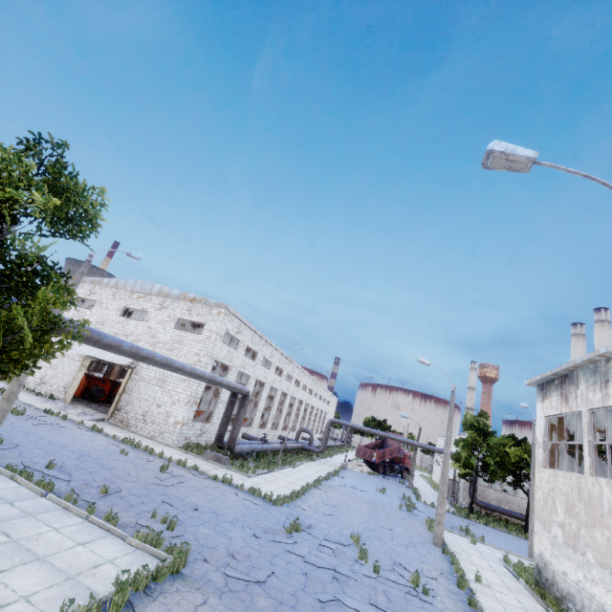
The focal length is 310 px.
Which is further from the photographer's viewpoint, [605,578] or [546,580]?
[546,580]

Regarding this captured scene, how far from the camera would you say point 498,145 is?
5801 millimetres

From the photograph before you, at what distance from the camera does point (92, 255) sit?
576 inches

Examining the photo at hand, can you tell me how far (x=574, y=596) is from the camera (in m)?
12.0

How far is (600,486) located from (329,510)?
12597 mm

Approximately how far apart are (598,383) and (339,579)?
41.5 ft

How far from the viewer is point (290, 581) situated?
355 inches

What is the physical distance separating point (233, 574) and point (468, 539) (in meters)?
19.2

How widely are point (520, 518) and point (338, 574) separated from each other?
32.2 m

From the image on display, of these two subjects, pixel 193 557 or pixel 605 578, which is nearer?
pixel 193 557

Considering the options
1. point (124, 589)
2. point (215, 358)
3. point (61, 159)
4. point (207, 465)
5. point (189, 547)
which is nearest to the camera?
point (124, 589)

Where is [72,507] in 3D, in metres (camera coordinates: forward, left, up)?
(9.38, 7.17, -6.17)

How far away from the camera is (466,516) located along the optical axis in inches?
1101

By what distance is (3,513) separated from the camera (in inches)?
325

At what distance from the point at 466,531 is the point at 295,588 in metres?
19.6

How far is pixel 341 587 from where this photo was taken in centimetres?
955

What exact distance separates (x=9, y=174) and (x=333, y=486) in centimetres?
2666

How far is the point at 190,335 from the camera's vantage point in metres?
25.8

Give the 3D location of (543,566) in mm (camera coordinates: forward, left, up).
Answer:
(14367, -11157, -12235)

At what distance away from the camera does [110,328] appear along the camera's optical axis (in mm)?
28172

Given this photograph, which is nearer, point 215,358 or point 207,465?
point 207,465

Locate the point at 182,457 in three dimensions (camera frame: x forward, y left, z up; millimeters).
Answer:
(19953, 8075, -9883)

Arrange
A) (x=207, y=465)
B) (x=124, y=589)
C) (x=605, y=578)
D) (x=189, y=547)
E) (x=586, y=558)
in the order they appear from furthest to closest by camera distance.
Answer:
(x=207, y=465)
(x=586, y=558)
(x=605, y=578)
(x=189, y=547)
(x=124, y=589)
